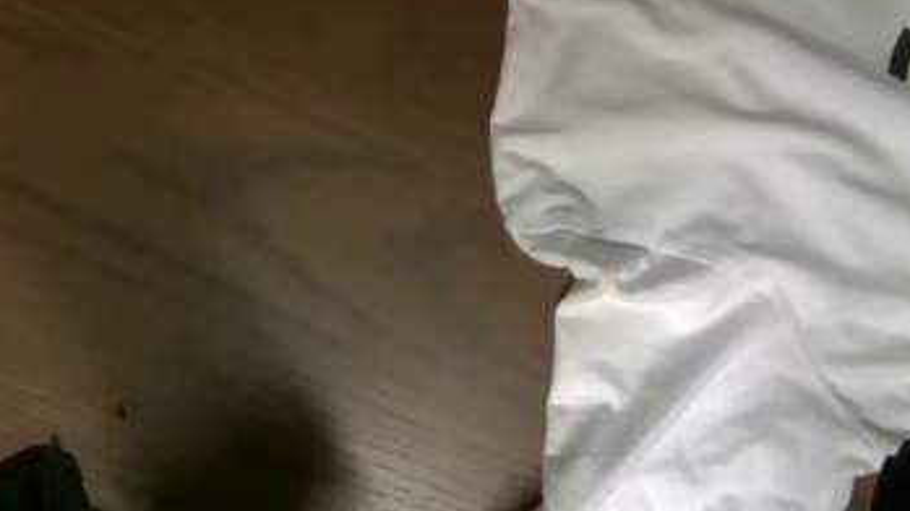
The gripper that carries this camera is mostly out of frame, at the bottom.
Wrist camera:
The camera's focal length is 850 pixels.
[INFO] lateral correction for the T-shirt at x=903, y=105: Right
[INFO] forward reach from the fingertips to the T-shirt: 26.5 cm
